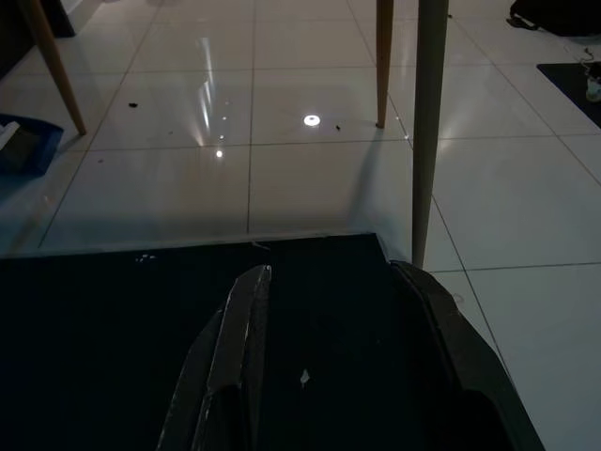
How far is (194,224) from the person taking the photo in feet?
3.481

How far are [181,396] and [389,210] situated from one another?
3.518ft

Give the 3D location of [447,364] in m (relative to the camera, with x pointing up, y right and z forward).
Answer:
(-0.027, 0.027, 0.071)

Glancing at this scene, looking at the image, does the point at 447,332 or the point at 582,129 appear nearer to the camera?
the point at 447,332

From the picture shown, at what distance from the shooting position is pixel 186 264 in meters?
0.962

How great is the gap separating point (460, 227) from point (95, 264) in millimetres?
965

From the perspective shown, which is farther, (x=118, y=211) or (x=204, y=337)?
(x=118, y=211)

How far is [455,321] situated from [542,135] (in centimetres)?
153.9

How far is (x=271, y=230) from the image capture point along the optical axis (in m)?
1.047

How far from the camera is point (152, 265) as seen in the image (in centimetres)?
96.1

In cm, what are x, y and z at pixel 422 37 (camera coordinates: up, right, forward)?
(30.1, 20.0, 63.2)

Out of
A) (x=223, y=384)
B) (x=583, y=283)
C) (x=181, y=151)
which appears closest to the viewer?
(x=223, y=384)

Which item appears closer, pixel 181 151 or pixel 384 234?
pixel 384 234

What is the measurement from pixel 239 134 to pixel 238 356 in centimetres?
131.9

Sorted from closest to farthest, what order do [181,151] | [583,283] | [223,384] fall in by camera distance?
[223,384] < [583,283] < [181,151]

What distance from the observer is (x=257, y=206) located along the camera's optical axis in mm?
1111

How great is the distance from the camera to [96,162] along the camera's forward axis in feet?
4.045

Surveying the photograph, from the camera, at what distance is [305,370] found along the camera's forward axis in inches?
31.09

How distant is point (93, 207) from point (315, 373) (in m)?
0.782

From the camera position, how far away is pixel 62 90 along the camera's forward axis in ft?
3.795

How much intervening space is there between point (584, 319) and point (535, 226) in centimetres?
27.8

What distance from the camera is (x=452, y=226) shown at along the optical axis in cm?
106.7

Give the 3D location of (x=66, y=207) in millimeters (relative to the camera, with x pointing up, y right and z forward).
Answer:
(38, -669, 1103)
